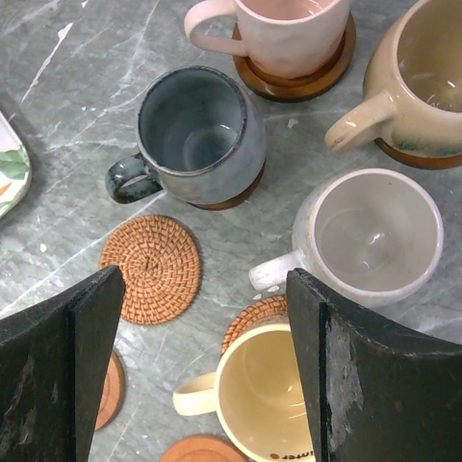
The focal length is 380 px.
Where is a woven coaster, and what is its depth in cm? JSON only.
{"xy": [155, 252], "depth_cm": 34.3}
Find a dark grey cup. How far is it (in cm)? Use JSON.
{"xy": [202, 141], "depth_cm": 34.0}
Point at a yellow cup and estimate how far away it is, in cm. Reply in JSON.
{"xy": [253, 390], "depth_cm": 31.3}
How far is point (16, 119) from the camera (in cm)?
39.6
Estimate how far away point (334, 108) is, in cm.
33.3
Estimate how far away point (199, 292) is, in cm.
33.7
